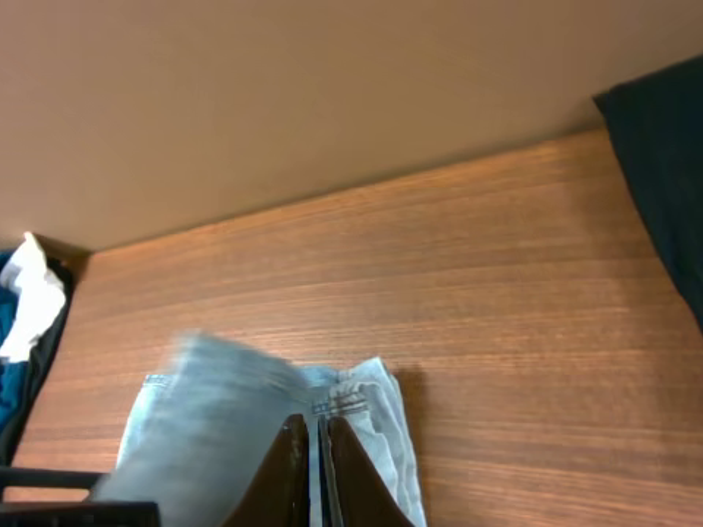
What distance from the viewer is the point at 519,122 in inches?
13.94

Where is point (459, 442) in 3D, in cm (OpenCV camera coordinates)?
(6.7, 11.2, 30.0)

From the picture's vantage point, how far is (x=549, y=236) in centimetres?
33.6

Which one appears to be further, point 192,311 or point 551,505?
point 192,311

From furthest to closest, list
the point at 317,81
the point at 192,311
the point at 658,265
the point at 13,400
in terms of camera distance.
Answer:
1. the point at 13,400
2. the point at 192,311
3. the point at 317,81
4. the point at 658,265

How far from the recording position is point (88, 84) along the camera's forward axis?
1.095 feet

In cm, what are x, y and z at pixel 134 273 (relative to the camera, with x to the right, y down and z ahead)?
(-26.2, 1.1, 55.7)

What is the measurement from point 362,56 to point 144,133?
0.654ft

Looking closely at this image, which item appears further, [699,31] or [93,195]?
[93,195]

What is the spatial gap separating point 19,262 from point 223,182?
1.204 ft

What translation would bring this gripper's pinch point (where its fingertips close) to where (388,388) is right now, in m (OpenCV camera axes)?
(0.030, 0.049, 0.224)

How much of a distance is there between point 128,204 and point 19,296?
0.275 meters

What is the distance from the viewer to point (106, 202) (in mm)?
498

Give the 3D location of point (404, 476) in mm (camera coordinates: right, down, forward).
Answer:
(32, 130, 291)

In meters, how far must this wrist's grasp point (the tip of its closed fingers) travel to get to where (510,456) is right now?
0.227

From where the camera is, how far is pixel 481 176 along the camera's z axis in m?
0.386

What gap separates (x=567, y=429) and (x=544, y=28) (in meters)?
0.231

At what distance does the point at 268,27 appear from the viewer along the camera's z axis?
28.5cm

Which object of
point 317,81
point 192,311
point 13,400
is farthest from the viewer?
point 13,400

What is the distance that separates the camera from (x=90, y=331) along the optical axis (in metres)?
0.544

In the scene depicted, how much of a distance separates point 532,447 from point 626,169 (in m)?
0.176

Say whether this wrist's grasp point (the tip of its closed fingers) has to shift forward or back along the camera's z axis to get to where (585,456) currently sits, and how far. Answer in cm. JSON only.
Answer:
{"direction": "forward", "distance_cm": 17.2}

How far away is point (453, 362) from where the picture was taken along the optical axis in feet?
1.067

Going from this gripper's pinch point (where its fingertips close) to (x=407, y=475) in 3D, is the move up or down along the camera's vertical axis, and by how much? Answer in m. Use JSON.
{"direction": "down", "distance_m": 0.095}

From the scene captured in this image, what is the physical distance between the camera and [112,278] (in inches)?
22.56

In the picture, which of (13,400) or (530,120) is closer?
(530,120)

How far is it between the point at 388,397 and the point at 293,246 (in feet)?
0.609
